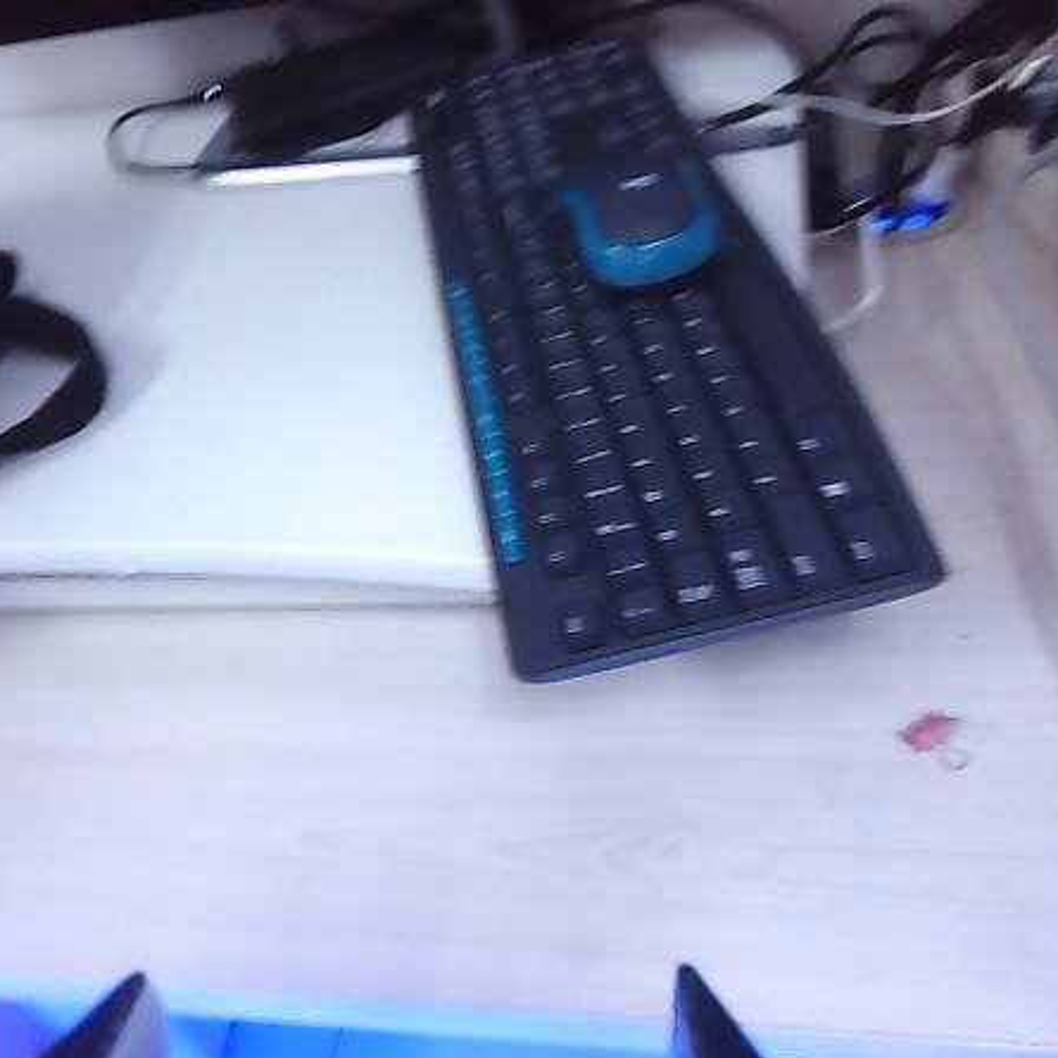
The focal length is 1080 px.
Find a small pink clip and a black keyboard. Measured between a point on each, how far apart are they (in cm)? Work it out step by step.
Small pink clip: pixel (933, 740), depth ≈ 38.3 cm
Black keyboard: pixel (666, 393), depth ≈ 41.6 cm
Difference across the image ≈ 15.6 cm
Depth difference = 41.6 − 38.3 = 3.3 cm
Total distance = √(difference across the image² + depth difference²) = √(15.6² + 3.3²) = 15.9 cm
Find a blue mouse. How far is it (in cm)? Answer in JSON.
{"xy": [631, 219], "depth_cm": 44.6}
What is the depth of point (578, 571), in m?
0.367
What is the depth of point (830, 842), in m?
0.365
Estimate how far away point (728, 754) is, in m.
0.395
